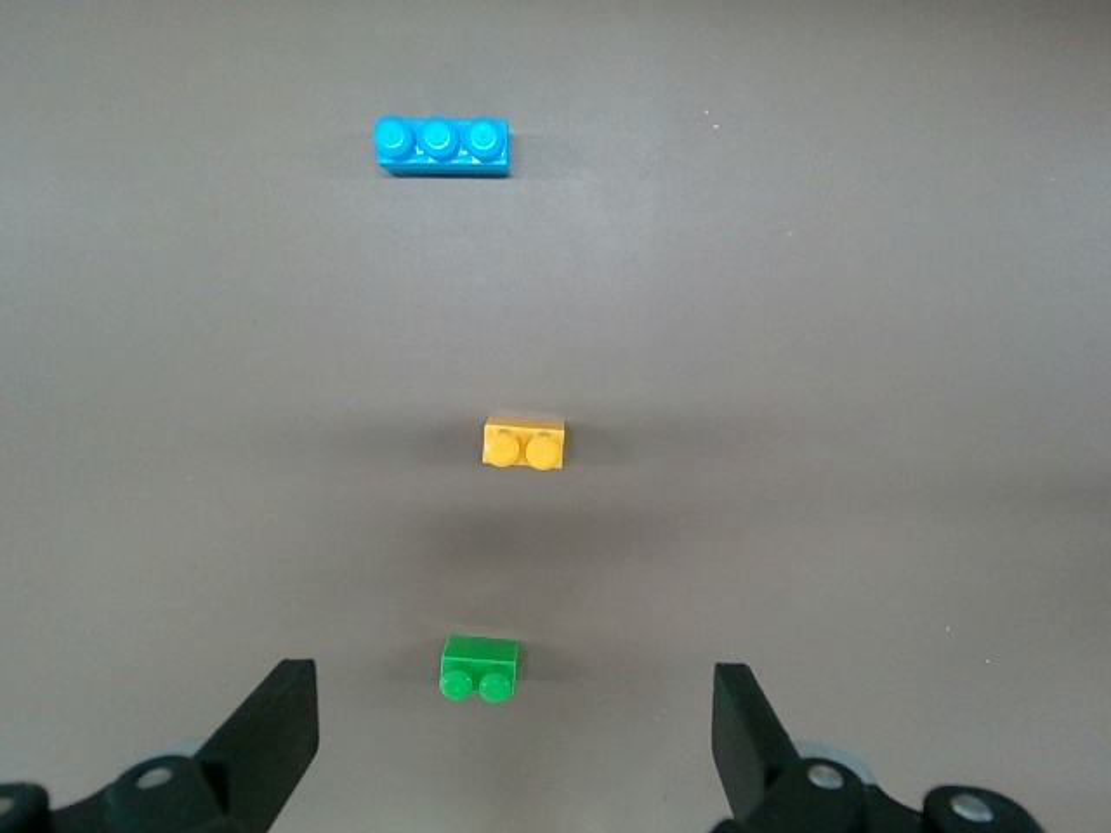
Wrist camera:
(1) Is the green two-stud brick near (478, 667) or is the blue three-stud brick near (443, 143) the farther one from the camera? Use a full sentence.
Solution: Comparing the green two-stud brick near (478, 667) with the blue three-stud brick near (443, 143), the object at greater depth is the green two-stud brick.
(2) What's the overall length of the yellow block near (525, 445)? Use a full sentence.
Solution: Lengthwise, the yellow block near (525, 445) comes in at around 6 cm.
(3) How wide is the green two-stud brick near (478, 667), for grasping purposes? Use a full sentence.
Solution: The green two-stud brick near (478, 667) measures 5 cm across.
